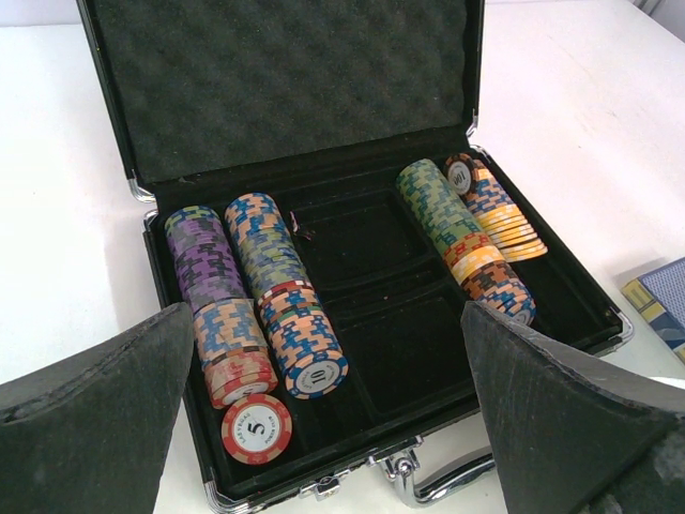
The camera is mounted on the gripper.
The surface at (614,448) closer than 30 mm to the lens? no
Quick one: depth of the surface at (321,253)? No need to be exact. 360 mm
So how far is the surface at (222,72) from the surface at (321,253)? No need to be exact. 150 mm
